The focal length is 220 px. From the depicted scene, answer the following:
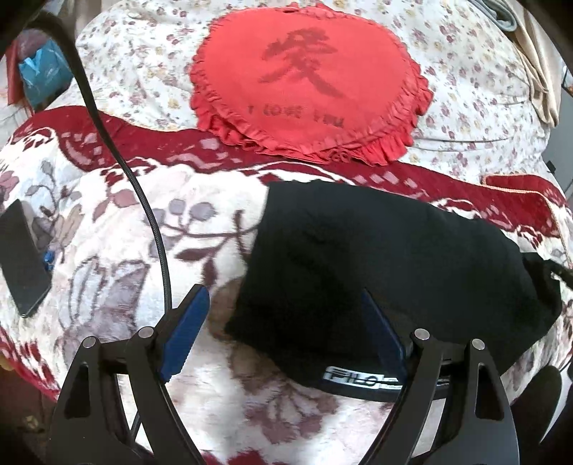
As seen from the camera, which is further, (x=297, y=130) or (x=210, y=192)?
(x=297, y=130)

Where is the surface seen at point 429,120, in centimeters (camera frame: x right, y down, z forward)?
(31.3, -24.5, 35.1)

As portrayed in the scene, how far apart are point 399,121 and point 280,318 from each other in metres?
0.346

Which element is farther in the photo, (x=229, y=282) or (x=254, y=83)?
(x=254, y=83)

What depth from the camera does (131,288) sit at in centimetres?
14.8

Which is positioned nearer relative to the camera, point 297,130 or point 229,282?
point 229,282

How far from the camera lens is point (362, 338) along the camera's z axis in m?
0.134

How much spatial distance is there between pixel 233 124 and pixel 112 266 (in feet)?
0.810

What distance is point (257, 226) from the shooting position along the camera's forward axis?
0.667 ft

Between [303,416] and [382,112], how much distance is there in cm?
37.8

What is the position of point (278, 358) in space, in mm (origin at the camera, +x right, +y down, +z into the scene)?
(-4, 86, 135)

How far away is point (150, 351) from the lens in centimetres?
6.1

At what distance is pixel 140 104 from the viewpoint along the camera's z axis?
0.347 meters

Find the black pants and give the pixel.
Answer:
(376,264)

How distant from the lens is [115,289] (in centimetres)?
14.5

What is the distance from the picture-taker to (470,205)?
0.269m

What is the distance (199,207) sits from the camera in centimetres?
21.0

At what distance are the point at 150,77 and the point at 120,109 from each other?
94 millimetres
